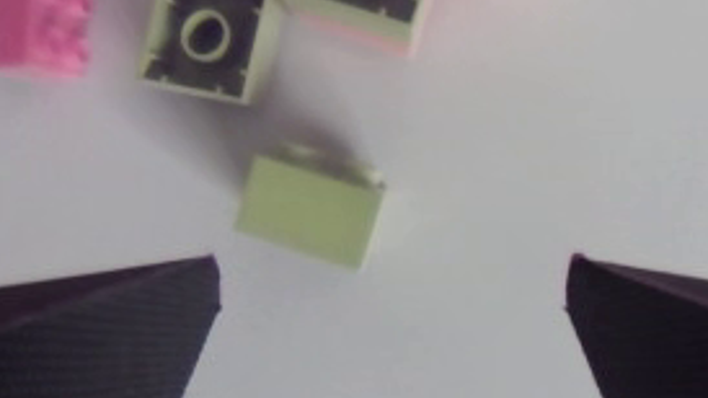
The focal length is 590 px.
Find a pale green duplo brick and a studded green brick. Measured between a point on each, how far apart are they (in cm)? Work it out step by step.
Pale green duplo brick: at (311, 202), depth ≈ 13.3 cm
Studded green brick: at (213, 29), depth ≈ 14.9 cm
Difference across the image ≈ 5.2 cm
Depth difference = 14.9 - 13.3 = 1.6 cm
Straight-line distance = √(difference across the image² + depth difference²) = √(5.2² + 1.6²) = 5.4 cm
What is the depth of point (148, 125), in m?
0.166
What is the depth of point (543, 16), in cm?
16.6
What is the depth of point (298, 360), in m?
0.161
